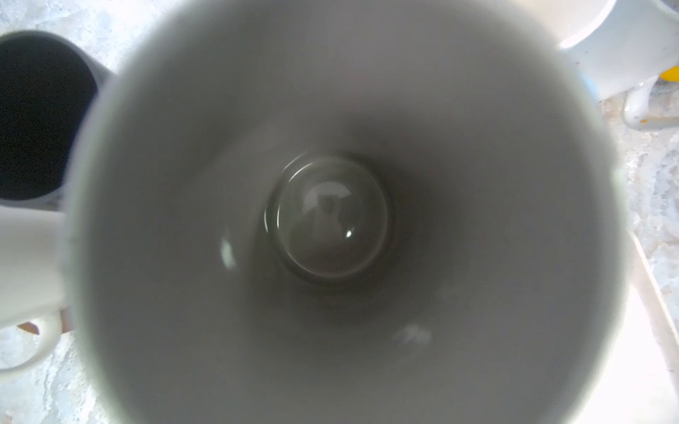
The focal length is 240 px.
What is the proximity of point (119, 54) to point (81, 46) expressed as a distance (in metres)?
0.038

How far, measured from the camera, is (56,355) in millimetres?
204

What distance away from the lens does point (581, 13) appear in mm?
107

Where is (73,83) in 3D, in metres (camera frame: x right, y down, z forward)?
(-0.153, -0.074, 0.140)

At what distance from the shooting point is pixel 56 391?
0.663 ft

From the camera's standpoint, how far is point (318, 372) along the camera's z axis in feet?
0.238

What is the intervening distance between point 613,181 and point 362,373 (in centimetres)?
7.0

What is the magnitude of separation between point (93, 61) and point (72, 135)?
75 millimetres

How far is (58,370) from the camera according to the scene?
203 millimetres

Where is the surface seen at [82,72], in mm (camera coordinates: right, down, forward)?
(-139, -75, 132)

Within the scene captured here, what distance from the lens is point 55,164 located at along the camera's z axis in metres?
0.152

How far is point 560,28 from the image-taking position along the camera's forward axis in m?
0.112

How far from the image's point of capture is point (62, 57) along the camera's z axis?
0.123 m

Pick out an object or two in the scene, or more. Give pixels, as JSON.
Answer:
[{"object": "grey cup", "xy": [331, 220]}]
